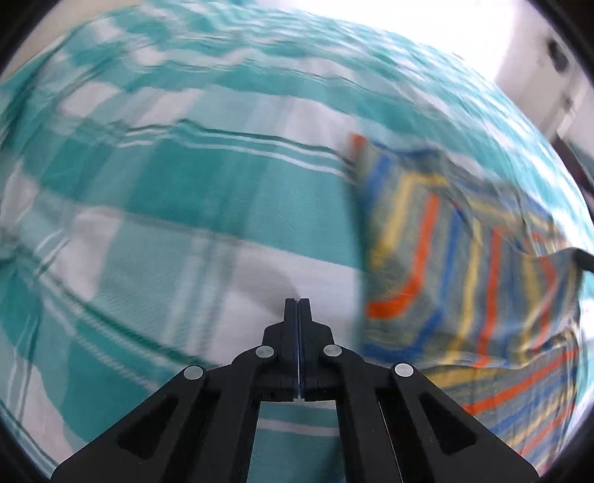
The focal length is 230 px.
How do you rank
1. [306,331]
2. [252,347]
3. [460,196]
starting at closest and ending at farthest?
1. [306,331]
2. [252,347]
3. [460,196]

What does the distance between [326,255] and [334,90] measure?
9.40 inches

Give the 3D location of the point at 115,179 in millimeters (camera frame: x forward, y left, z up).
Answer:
(156, 165, 61)

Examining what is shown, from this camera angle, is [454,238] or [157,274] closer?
[157,274]

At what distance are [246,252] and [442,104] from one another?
0.42m

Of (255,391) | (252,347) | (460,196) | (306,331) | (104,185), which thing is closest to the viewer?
(255,391)

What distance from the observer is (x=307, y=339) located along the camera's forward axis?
88 mm

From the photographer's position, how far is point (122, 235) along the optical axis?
0.14 m

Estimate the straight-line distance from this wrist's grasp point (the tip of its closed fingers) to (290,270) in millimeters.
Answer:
20

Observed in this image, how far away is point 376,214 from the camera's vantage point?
0.16 metres

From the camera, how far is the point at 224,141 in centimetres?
17.7

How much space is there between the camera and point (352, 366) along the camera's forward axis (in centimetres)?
6.7

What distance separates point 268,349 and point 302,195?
11.1 cm

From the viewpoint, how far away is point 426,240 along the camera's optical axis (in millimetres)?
156

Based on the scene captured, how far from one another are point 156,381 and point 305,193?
15.8cm

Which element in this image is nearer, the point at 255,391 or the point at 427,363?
the point at 255,391

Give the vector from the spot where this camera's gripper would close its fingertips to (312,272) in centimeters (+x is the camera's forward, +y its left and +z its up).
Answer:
(0.4, -1.1, 1.9)

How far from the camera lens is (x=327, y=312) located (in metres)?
0.12

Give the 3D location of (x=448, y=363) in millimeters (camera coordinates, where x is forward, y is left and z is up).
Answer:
(112, -103, -79)

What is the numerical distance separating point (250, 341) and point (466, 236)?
0.639 feet

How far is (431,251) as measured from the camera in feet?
0.50

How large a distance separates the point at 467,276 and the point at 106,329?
268 mm

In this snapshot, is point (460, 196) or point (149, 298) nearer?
point (149, 298)

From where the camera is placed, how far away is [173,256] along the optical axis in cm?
13.3

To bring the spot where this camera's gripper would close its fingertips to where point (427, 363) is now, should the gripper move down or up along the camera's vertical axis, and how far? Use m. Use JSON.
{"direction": "down", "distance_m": 0.040}

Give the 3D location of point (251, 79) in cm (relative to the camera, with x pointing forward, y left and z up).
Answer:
(24.0, 5.7, 21.9)

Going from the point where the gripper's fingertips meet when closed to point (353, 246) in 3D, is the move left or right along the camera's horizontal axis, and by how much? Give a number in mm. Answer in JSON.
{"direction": "right", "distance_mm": 38}
